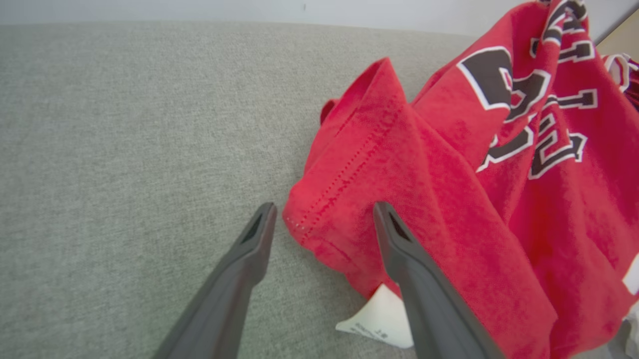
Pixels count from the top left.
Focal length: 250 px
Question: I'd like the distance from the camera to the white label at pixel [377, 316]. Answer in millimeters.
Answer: From where the picture was taken, the white label at pixel [377, 316] is about 97 millimeters away.

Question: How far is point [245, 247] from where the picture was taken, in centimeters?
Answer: The distance between the lens and point [245, 247] is 7.8 centimeters.

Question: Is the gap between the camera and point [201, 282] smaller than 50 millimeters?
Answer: nope

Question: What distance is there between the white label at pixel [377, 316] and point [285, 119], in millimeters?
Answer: The straight-line distance between the white label at pixel [377, 316] and point [285, 119] is 126 millimeters.

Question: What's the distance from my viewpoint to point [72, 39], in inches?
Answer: Point [72, 39] lies at roughly 7.3 inches from the camera.

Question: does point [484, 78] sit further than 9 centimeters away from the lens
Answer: yep

